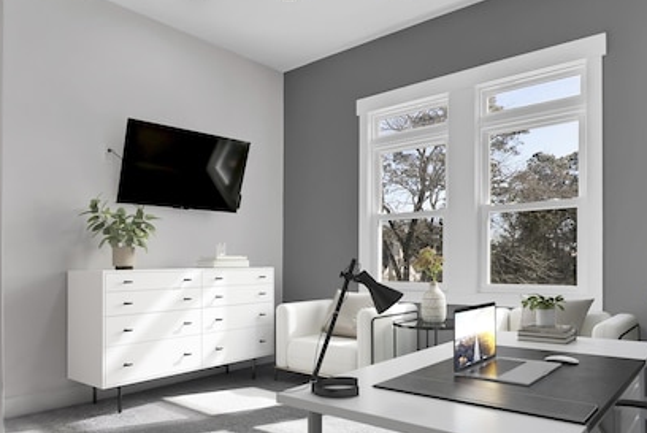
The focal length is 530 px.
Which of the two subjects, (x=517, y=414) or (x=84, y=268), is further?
(x=84, y=268)

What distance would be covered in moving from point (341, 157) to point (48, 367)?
11.0 ft

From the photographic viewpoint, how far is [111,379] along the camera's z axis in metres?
3.50

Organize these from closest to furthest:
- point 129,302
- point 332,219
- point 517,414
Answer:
point 517,414 → point 129,302 → point 332,219

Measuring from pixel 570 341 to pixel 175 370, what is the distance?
2.77 metres

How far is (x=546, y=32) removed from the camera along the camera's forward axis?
4.39m

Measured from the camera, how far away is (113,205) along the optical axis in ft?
14.0

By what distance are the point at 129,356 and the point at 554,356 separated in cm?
281

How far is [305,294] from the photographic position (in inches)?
222

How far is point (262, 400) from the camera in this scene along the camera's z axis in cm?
400

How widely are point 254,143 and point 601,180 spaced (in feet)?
10.4

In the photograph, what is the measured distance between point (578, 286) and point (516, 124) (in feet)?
4.49

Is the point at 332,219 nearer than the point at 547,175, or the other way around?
the point at 547,175

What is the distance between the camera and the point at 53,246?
3818 mm

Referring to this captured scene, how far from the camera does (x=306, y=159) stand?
5766 mm

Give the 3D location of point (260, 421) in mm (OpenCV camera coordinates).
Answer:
(-428, 1394, 3462)

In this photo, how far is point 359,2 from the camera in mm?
4589

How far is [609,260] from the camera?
398 centimetres

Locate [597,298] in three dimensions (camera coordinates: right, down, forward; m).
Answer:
(1.97, 0.61, 4.00)

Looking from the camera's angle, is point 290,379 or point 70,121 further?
point 290,379

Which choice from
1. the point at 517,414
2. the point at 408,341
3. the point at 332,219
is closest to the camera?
the point at 517,414

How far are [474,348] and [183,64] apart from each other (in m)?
4.02

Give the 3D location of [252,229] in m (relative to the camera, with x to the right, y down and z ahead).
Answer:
(-0.75, 0.14, 5.49)
